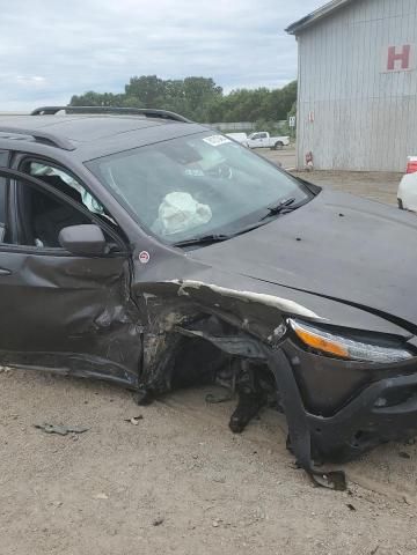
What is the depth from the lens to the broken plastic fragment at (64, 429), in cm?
347.8
